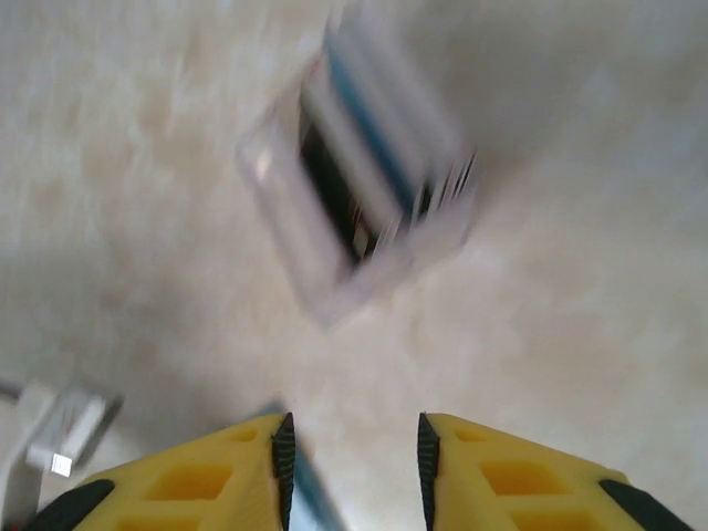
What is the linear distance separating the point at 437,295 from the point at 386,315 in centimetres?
3.1

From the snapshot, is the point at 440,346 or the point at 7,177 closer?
the point at 440,346

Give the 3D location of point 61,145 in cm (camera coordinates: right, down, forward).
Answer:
(-27.0, -11.5, 39.7)

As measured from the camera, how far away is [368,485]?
235 millimetres

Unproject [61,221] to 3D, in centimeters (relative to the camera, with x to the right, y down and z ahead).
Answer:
(-26.1, -4.3, 38.4)

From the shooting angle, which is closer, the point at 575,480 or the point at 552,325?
the point at 575,480

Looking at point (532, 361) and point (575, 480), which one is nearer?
point (575, 480)

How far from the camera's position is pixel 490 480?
0.219 ft

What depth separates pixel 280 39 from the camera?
0.298m

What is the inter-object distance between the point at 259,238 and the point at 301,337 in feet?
0.237

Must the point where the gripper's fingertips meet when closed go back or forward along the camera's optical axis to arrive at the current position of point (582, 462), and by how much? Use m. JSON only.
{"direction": "back", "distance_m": 0.025}

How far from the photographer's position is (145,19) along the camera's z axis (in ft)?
1.197

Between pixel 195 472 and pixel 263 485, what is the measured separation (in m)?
0.012

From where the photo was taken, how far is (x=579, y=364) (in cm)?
19.8

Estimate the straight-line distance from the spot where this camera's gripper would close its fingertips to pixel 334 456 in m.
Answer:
0.168

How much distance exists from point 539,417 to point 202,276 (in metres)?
0.226

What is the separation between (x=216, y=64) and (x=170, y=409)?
25.3 centimetres

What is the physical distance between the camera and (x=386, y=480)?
231 millimetres

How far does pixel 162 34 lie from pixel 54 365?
0.290m

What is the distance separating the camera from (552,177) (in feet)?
0.695

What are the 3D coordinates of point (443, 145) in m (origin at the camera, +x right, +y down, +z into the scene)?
(0.031, -0.044, 0.154)

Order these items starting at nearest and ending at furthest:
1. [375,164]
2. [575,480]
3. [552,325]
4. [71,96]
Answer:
[575,480], [375,164], [552,325], [71,96]

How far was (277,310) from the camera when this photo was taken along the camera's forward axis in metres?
0.273

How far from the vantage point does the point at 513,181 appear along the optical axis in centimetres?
22.0

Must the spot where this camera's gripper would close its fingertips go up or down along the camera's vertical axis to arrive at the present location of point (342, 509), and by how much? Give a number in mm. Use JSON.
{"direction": "down", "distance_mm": 97}

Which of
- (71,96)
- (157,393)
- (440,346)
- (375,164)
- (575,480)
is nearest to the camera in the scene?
(575,480)

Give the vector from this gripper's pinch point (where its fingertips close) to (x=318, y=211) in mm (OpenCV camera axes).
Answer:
(-17, -62, 109)
